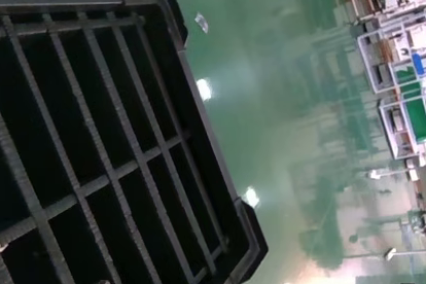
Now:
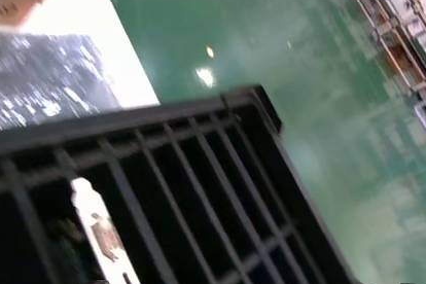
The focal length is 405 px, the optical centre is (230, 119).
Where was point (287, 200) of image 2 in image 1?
[181, 111]
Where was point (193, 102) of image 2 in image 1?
out of view
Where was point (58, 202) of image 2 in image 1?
out of view
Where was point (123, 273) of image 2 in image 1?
out of view
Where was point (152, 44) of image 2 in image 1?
out of view
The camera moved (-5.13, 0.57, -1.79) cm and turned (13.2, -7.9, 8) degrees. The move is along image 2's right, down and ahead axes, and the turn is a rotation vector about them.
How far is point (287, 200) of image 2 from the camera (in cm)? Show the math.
Match in image 1: (181, 111)
Lens distortion: small
With the camera's turn undone = (181, 111) rotated by (-13.2, 7.9, -8) degrees = (243, 208)
Parallax in x = 243 − 287 = -44 px
Pixels from centre = 243 − 230 = 13 px
Depth = (focal length × move right − pixels from centre × move ahead) / parallax = (405 × (-5.13) − 13 × (-1.79)) / (-44) = (-2077.65 − (-23.27)) / (-44) = -2054.38 / (-44) = 46.7 cm
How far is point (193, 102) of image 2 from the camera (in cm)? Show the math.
Match in image 1: out of view, so can't triangulate
Depth ≈ 39.1 cm
